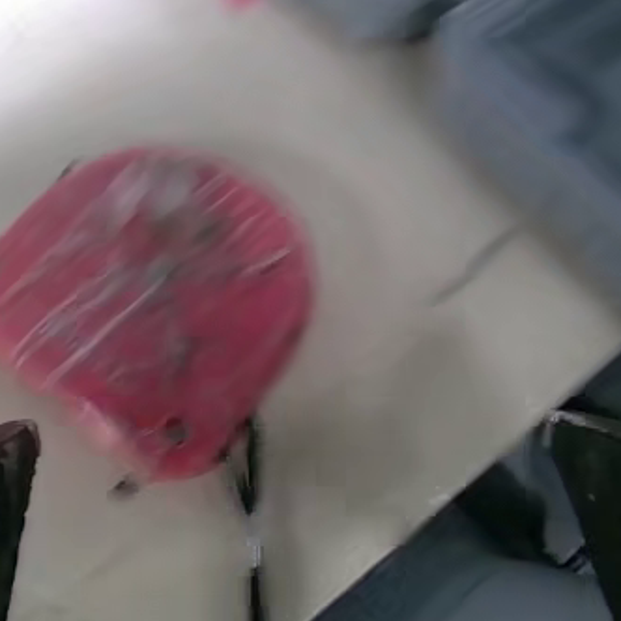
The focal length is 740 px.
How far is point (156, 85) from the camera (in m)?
0.176
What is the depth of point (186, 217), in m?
0.136
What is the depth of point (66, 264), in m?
0.132
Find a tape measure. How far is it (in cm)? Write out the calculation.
Location: (124, 311)
Endpoints: (23, 213), (274, 381)
Size in the image = √((274 - 23)² + (381 - 213)²) = 302 px
Real size ≈ 5.7 cm
Distance = focal length · real size / size in the image = 740 · 5.7 / 302 = 14.0 cm
